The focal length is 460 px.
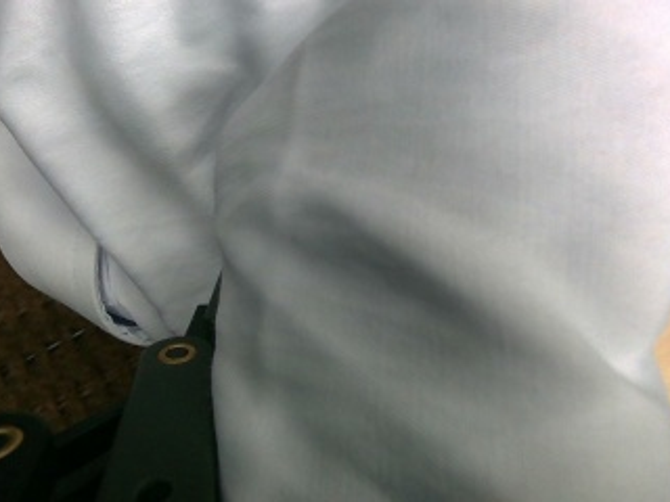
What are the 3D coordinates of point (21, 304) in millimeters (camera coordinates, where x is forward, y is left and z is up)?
(217, 158, -27)

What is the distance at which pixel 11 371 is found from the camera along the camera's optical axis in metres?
0.209

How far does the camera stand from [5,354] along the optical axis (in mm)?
210

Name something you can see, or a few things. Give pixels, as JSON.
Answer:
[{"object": "cloth", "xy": [440, 210]}]

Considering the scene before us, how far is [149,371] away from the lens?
0.073m

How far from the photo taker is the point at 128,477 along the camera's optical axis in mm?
54

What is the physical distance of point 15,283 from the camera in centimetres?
21.9

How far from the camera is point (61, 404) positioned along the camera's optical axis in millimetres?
209

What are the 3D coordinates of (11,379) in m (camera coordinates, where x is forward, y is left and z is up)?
(0.208, 0.157, -0.063)

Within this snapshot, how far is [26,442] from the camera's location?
58mm

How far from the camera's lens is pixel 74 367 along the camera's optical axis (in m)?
0.214
